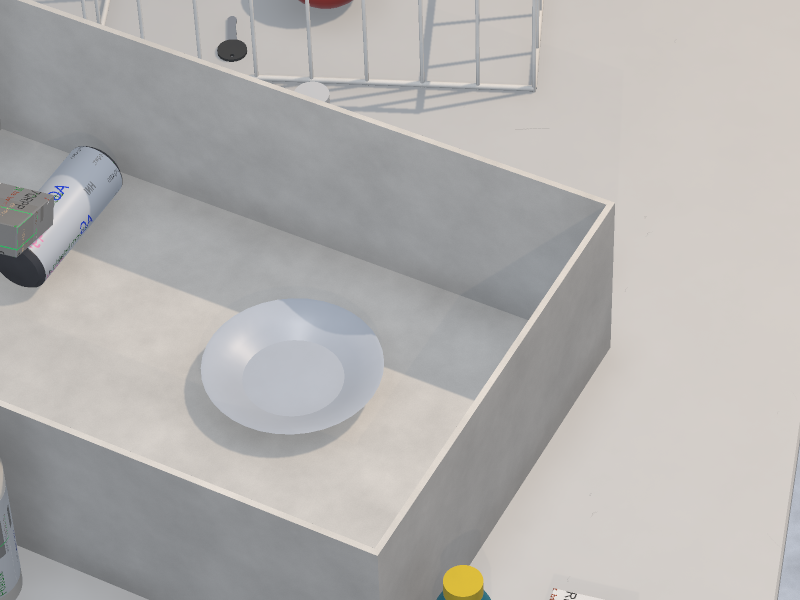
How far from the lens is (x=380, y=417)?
265.7 cm

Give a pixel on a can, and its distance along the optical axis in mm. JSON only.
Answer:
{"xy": [72, 214], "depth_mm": 2764}

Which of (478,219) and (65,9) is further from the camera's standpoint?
(65,9)

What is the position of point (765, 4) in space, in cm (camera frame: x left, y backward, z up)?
(-33.5, -299.4, 27.1)

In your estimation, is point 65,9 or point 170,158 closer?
point 170,158

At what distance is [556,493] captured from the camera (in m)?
2.601

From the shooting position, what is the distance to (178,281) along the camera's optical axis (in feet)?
9.080

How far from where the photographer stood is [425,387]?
2678mm

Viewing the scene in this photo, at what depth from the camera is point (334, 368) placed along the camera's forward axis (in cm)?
269.0

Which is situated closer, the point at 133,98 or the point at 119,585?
the point at 119,585

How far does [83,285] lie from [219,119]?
7.21 inches

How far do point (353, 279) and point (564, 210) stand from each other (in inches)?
9.28

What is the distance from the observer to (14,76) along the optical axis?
2.841 meters

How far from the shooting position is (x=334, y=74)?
2.944 m

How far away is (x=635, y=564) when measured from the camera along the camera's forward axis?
2550 mm

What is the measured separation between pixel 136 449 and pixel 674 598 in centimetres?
45.4

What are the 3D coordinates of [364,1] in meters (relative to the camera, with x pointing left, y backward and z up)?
(0.031, -2.859, 0.261)

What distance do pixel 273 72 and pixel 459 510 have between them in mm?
612
